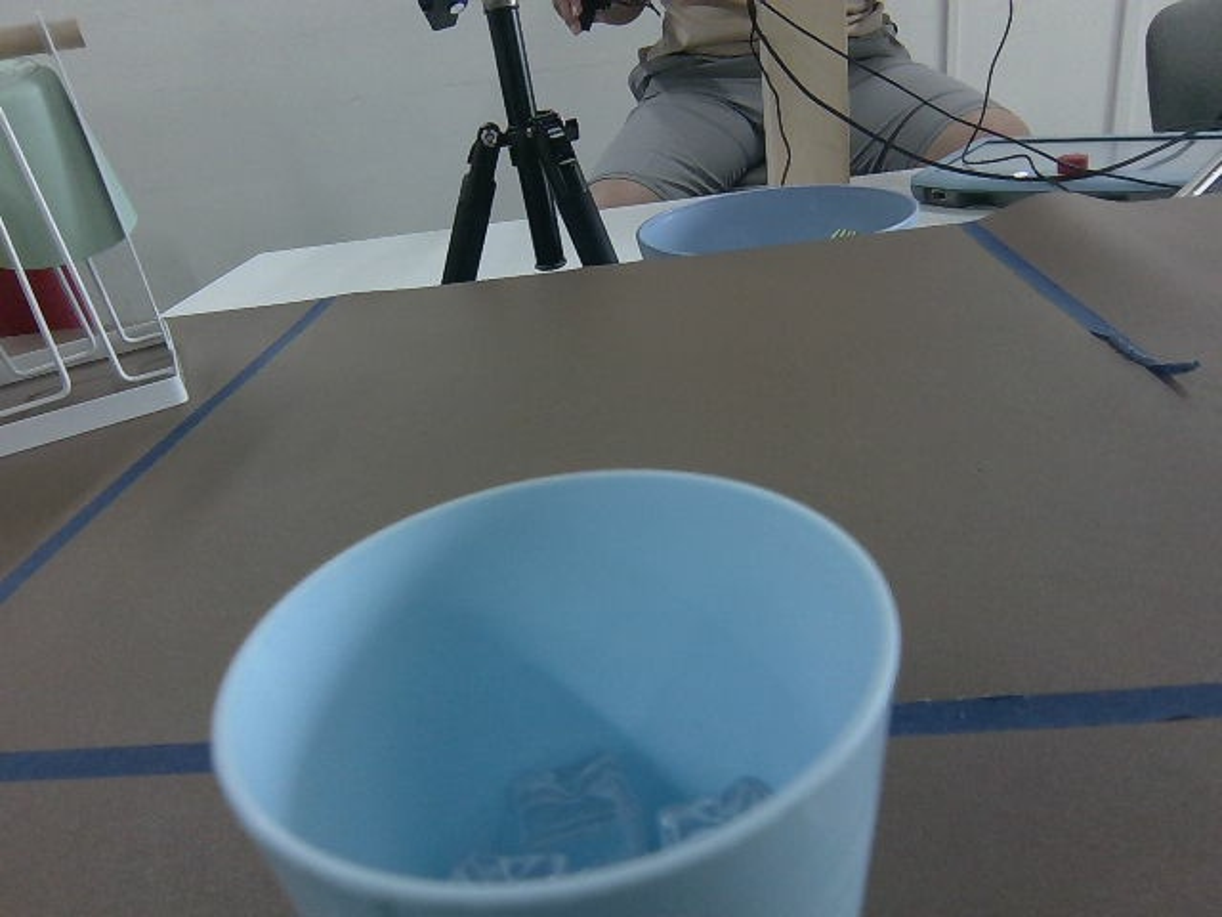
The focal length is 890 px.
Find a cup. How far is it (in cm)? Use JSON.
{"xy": [680, 625], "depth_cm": 13.3}
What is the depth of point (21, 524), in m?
0.344
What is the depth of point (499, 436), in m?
0.355
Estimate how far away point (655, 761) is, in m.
0.142
